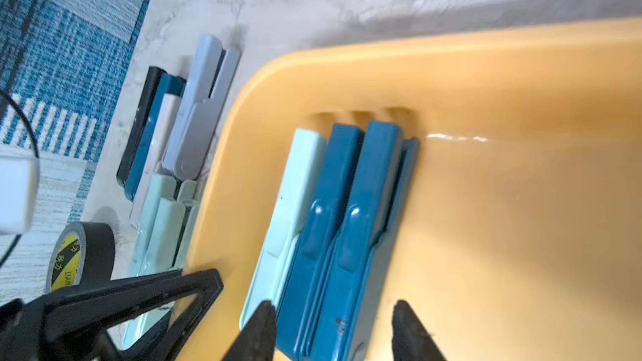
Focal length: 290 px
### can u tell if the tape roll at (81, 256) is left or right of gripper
Left.

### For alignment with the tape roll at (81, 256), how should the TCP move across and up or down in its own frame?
Left by 308 mm / down by 163 mm.

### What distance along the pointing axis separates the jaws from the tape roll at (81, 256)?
194 mm.

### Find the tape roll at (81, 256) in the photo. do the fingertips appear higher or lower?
Lower.

